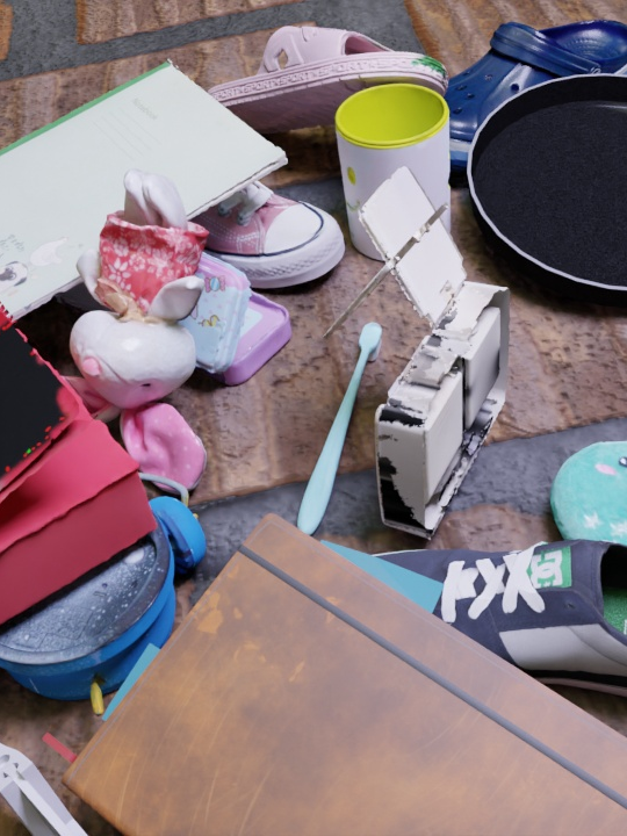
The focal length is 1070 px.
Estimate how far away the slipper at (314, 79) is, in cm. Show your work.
Edge pixels: (210, 94), (434, 59)
Actual span across the view ≈ 18.5 cm
Span in the image = √((434 − 210)² + (94 − 59)²) = 227 px
Distance from the camera = focal length × actual span ÷ span in the image = 1070 × 18.5 ÷ 227 = 87.2 cm
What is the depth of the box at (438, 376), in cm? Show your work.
Edge pixels: (408, 170), (408, 533)
Actual span across the view ≈ 20.9 cm
Span in the image = 533 − 170 = 363 px
Distance from the camera = focal length × actual span ÷ span in the image = 1070 × 20.9 ÷ 363 = 61.6 cm
